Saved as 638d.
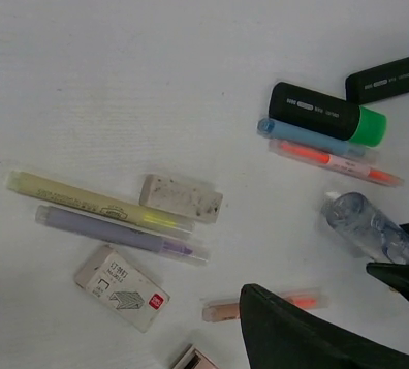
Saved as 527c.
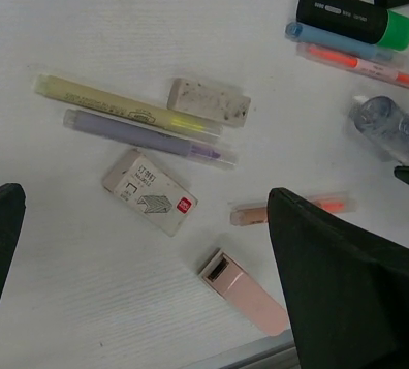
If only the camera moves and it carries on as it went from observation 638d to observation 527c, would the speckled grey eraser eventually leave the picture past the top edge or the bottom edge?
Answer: the top edge
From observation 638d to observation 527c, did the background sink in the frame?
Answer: no
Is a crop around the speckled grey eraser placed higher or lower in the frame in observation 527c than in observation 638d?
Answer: higher
